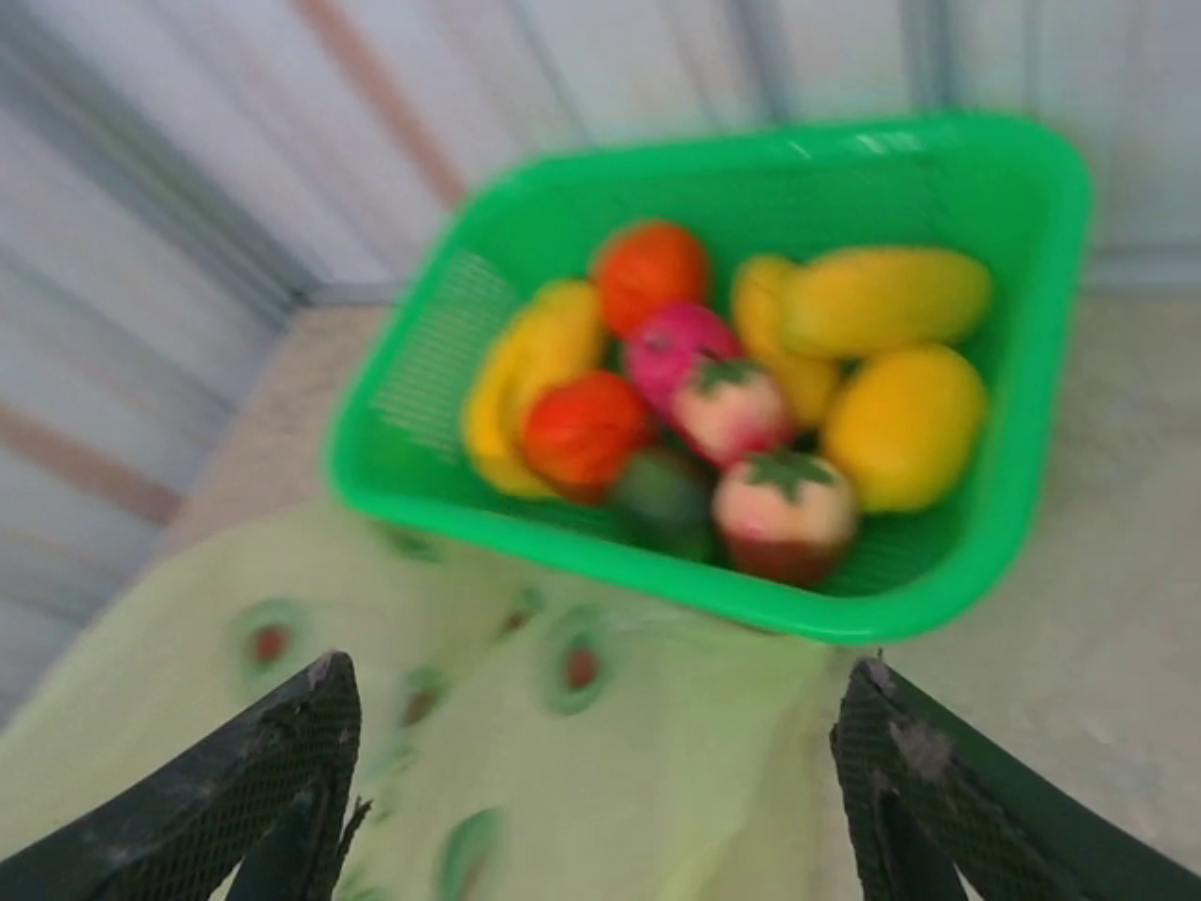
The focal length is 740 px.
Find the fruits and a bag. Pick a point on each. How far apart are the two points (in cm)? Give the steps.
Fruits: pixel (730, 385), depth: about 35.0 cm
Bag: pixel (618, 753), depth: about 30.3 cm
Difference across the image: about 16.4 cm
Depth difference = 35.0 - 30.3 = 4.7 cm
Straight-line distance = sqrt(difference across the image^2 + depth difference^2) = sqrt(16.4^2 + 4.7^2) = 17.1 cm
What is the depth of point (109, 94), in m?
0.608
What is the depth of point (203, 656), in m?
0.330
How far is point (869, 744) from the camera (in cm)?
7.9
